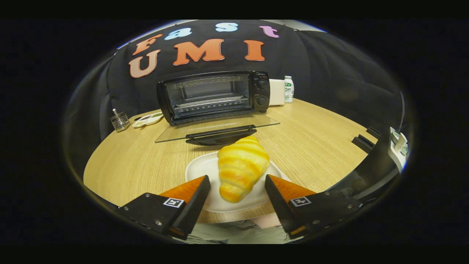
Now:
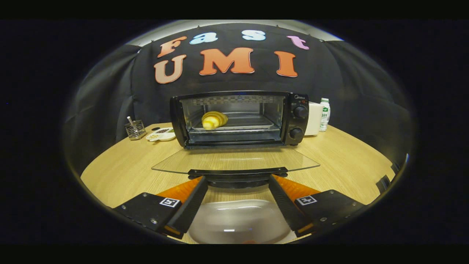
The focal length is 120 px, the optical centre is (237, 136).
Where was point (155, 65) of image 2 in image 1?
[130, 62]
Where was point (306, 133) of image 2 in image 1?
[271, 102]
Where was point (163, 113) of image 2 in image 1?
[140, 106]
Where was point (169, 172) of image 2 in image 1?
[163, 142]
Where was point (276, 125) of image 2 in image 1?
[245, 96]
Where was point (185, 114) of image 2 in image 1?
[169, 95]
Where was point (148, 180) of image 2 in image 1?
[145, 155]
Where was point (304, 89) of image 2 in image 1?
[271, 70]
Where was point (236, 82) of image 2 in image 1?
[208, 68]
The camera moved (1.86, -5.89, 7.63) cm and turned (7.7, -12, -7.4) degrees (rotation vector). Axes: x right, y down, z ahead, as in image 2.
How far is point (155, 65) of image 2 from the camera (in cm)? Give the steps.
Match in image 1: (130, 62)
Lens distortion: too large to triangulate
Estimated depth ≈ 62.2 cm
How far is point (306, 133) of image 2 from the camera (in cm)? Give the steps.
Match in image 1: (271, 102)
Lens distortion: too large to triangulate
Estimated depth ≈ 41.3 cm
